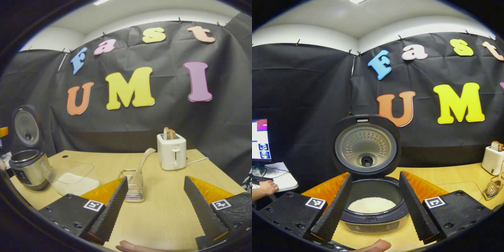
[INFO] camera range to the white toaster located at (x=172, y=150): 46.5cm.
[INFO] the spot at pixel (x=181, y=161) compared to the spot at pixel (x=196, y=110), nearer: The spot at pixel (x=181, y=161).
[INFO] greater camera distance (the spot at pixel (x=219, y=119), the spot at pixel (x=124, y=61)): The spot at pixel (x=124, y=61).
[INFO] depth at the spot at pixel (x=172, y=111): 67.2cm.
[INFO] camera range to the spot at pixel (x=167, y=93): 67.0cm.
